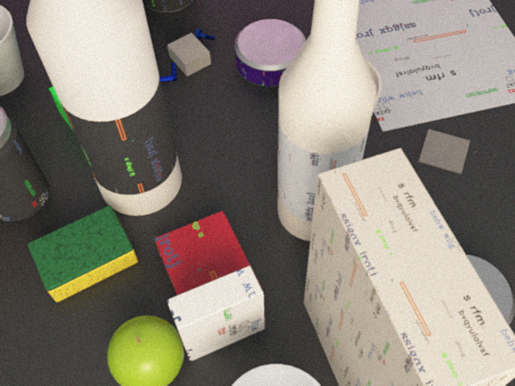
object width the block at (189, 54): 4.1 centimeters
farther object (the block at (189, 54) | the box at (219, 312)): the block
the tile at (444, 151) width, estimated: 4.6 centimeters
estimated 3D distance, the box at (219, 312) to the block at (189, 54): 36.1 centimeters
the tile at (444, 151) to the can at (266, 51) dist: 23.3 centimeters
